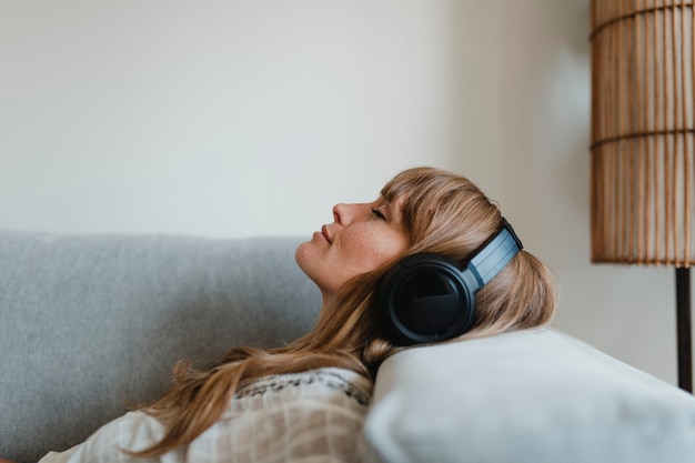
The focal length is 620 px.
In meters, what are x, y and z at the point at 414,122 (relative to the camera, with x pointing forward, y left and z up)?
(1.50, -0.16, 0.26)

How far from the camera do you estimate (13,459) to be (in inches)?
40.8

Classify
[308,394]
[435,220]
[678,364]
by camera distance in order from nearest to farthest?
[308,394], [435,220], [678,364]

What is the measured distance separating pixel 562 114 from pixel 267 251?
829 millimetres

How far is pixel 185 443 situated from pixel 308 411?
15 cm

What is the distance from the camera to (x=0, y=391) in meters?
1.05

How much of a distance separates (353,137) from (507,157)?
1.25ft

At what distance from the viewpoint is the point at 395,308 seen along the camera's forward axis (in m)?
0.72

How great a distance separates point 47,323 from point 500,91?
1.12 meters

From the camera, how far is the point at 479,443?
501 mm

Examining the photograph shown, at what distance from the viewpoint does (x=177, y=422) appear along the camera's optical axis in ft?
2.31

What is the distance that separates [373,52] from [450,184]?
68cm

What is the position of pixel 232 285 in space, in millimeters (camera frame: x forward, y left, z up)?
(1145, 211, -100)

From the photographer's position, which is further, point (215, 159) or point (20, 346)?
point (215, 159)

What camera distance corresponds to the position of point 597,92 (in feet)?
4.50

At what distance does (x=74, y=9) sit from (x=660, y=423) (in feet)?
4.83

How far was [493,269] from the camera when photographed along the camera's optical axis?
30.4 inches

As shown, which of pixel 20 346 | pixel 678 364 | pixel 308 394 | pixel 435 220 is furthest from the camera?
pixel 678 364

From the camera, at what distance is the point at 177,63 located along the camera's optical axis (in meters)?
1.47

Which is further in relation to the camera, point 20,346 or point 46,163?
point 46,163

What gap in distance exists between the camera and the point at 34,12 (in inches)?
57.4

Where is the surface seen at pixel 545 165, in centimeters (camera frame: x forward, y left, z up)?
(153, -49, 16)

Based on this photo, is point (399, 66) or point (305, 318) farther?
point (399, 66)
